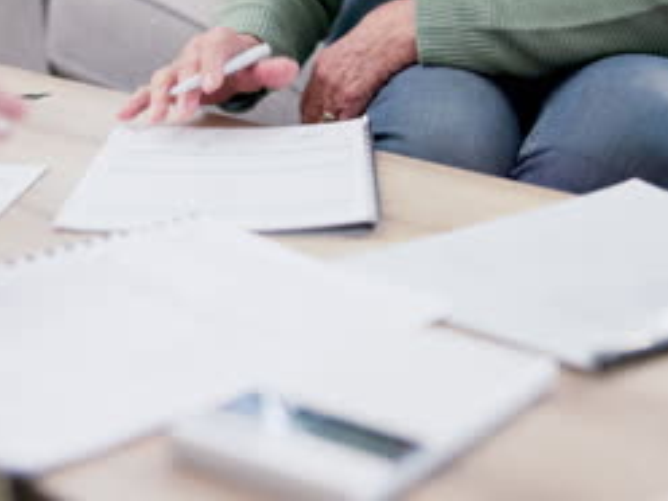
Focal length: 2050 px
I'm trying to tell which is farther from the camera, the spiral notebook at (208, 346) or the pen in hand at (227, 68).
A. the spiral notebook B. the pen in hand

B.

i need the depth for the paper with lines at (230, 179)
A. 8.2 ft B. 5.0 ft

B.

